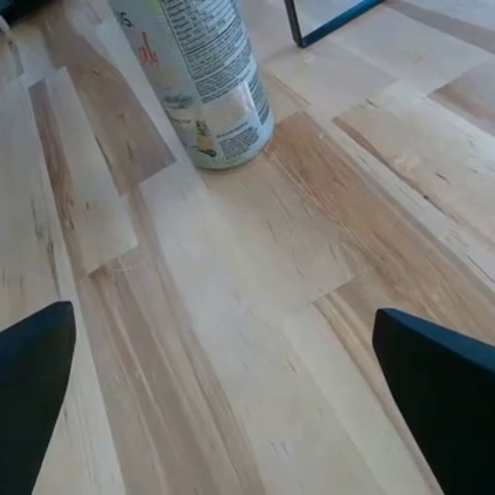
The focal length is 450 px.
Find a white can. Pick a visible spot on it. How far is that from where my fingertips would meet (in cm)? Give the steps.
Where the fingertips would meet: pixel (234, 324), depth ≈ 10.9 cm
White can: pixel (186, 33), depth ≈ 20.1 cm
Forward = object depth - fingertip depth = 20.1 - 10.9 = 9.2 cm
Right of the fingertips ≈ -1.3 cm
Down from the fingertips ≈ -11.5 cm
Distance = √(forward² + right² + down²) = √(9.2² + (-1.3)² + (-11.5)²) = 14.8 cm
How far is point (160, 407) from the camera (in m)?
0.194
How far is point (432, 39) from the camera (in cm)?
26.8
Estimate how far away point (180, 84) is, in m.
0.222
